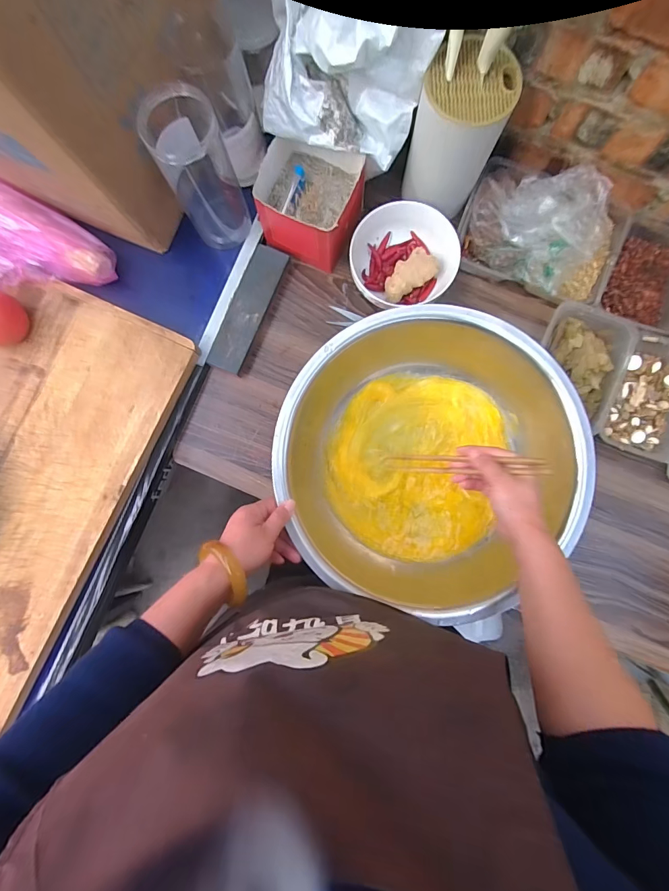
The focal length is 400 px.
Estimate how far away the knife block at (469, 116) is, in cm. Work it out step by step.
Opposite edges: (503, 45), (423, 203)
Real size: about 23.0 cm
Size in pixels = sqrt((503 - 423)^2 + (203 - 45)^2) = 177 px
Depth = focal length * real size / size in pixels = 400 * 23.0 / 177 = 52.0 cm
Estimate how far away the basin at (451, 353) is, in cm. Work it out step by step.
Opposite edges: (271, 465), (596, 465)
Real size: about 43.8 cm
Size in pixels = 596 - 271 = 325 px
Depth = focal length * real size / size in pixels = 400 * 43.8 / 325 = 53.9 cm
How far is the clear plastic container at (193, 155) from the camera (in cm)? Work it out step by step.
Opposite edges: (155, 89), (246, 238)
Real size: about 22.4 cm
Size in pixels = sqrt((246 - 155)^2 + (238 - 89)^2) = 175 px
Depth = focal length * real size / size in pixels = 400 * 22.4 / 175 = 51.2 cm
